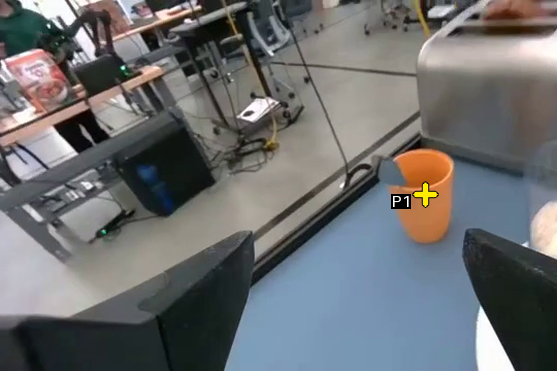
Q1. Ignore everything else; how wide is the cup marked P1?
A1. about 6.9 centimetres

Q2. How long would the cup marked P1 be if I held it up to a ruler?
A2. about 11.9 centimetres

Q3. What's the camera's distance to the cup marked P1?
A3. about 37.4 centimetres

